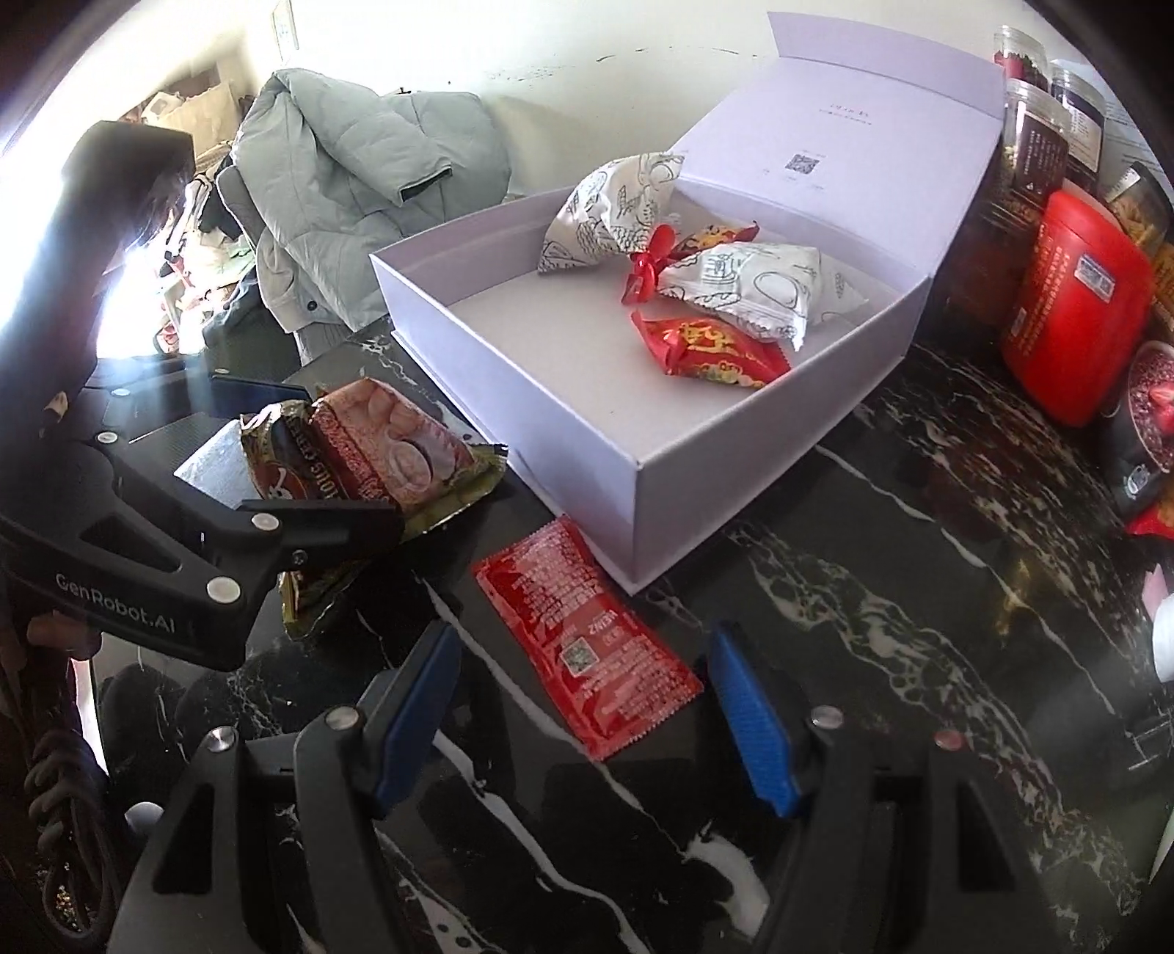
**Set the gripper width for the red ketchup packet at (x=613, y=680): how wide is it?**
3.3 cm

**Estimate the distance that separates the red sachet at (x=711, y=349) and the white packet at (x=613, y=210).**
10.3 cm

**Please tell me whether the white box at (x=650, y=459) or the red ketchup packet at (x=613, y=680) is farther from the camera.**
The red ketchup packet

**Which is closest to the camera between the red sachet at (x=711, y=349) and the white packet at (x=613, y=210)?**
The red sachet

